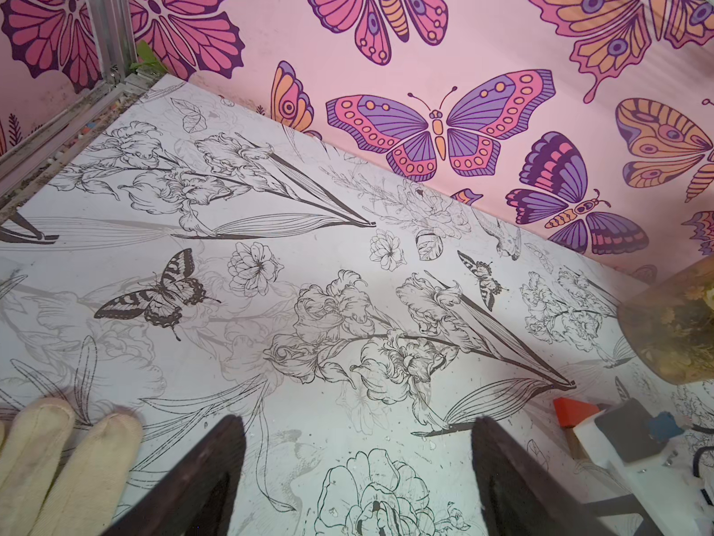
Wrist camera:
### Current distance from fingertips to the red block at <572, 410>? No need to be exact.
about 396 mm

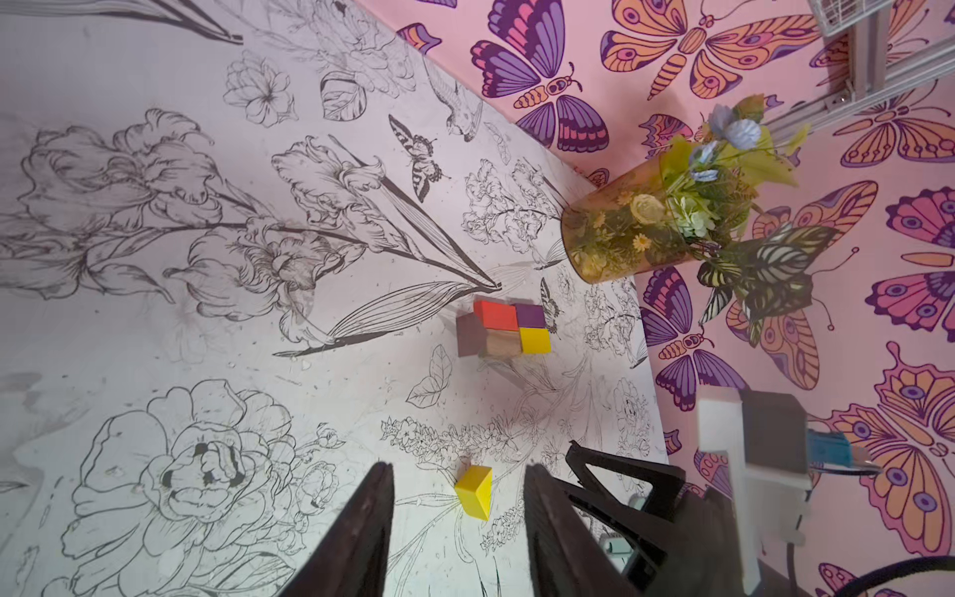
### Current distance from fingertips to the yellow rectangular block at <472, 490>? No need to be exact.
about 240 mm

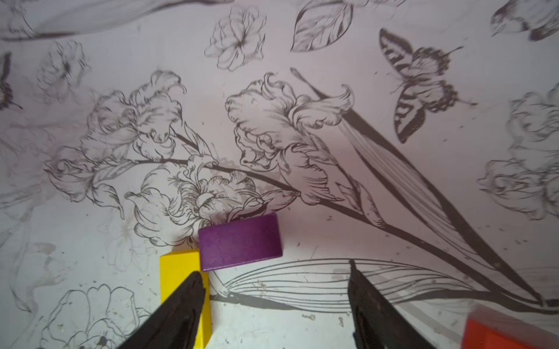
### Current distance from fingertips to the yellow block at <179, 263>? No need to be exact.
about 85 mm

